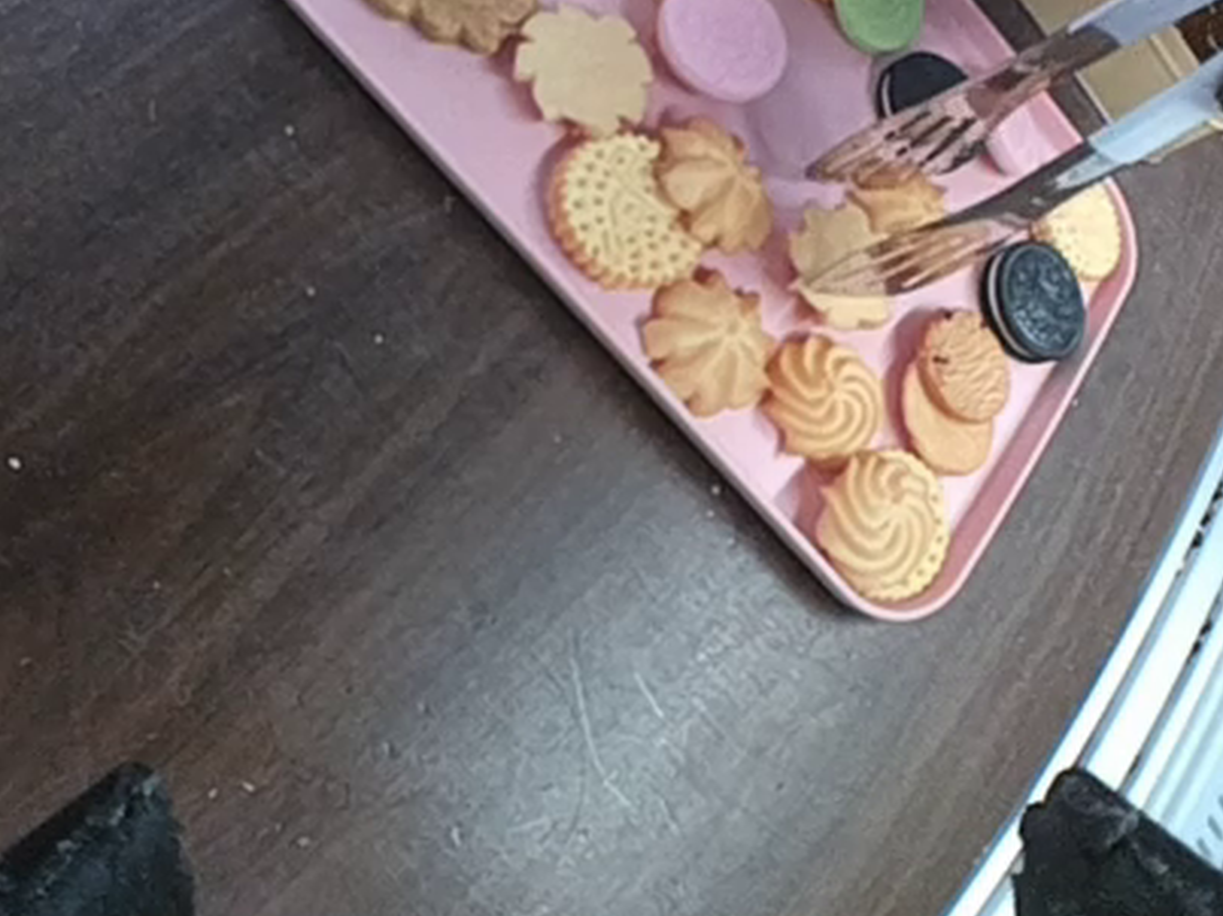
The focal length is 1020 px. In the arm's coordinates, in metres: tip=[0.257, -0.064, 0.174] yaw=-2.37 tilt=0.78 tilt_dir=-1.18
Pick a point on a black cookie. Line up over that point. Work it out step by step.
Black cookie: pixel (1036, 304)
Going straight down, the gripper lands at: (373, 697)
Gap right in the image ≈ 0.229 m
Gap up in the image ≈ 0.128 m
Image right, in the arm's axes = (cos(yaw), sin(yaw)) = (cos(-2.37), sin(-2.37)) = (-0.717, -0.697)
Image up, in the arm's axes = (-sin(yaw), cos(yaw)) = (0.697, -0.717)
Move = gap right * image right + gap up * image up = 0.229 * (-0.717, -0.697) + 0.128 * (0.697, -0.717) = (-0.075, -0.251) m
Goal = tip + move = (0.257, -0.064) + (-0.075, -0.251) = (0.182, -0.315) m
Length of the move = sqrt((-0.075)^2 + (-0.251)^2) = 0.262 m
Lined up before the move (within 0.02 m)? 0.262 >= 0.02, so no
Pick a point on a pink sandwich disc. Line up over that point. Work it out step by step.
Pink sandwich disc: pixel (720, 31)
Going straight down, the gripper lands at: (373, 697)
Gap right in the image ≈ 0.093 m
Gap up in the image ≈ 0.198 m
Image right, in the arm's axes = (cos(yaw), sin(yaw)) = (cos(-2.37), sin(-2.37)) = (-0.717, -0.697)
Image up, in the arm's axes = (-sin(yaw), cos(yaw)) = (0.697, -0.717)
Move = gap right * image right + gap up * image up = 0.093 * (-0.717, -0.697) + 0.198 * (0.697, -0.717) = (0.071, -0.207) m
Goal = tip + move = (0.257, -0.064) + (0.071, -0.207) = (0.328, -0.271) m
Length of the move = sqrt(0.071^2 + (-0.207)^2) = 0.219 m
Lined up before the move (within 0.02 m)? 0.219 >= 0.02, so no
